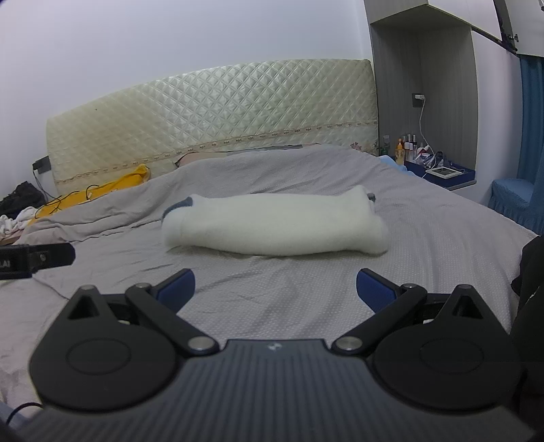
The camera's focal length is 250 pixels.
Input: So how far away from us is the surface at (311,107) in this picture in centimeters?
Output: ~106.1cm
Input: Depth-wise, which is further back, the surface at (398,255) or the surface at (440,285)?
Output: the surface at (398,255)
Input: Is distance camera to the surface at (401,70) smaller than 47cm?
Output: no
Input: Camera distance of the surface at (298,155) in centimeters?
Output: ~80.1cm
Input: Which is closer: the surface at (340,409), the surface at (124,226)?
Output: the surface at (340,409)
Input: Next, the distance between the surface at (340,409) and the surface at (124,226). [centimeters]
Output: ~80.3cm
